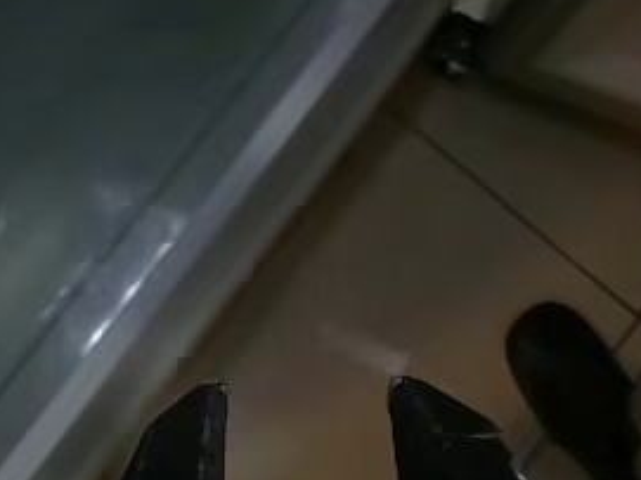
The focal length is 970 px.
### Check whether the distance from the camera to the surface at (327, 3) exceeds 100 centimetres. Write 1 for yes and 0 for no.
0

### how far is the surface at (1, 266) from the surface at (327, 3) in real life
18.8 centimetres

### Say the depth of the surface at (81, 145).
42.4 centimetres

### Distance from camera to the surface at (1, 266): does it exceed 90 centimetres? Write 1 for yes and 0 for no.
0

